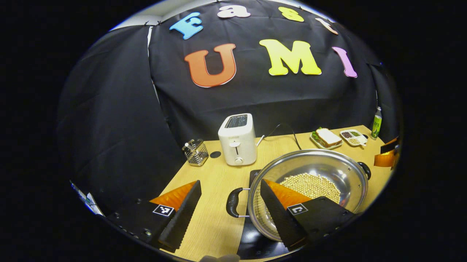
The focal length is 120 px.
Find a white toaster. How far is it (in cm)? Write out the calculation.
Position in the image: (235, 133)
Edge pixels: (220, 143), (255, 137)
Size in the image = √((255 - 220)² + (143 - 137)²) = 36 px
Real size ≈ 11.6 cm
Distance from the camera = focal length × real size / size in the image = 120 × 11.6 / 36 = 38.7 cm
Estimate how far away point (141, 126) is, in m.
0.47
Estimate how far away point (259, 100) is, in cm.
57.0
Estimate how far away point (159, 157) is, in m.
0.57
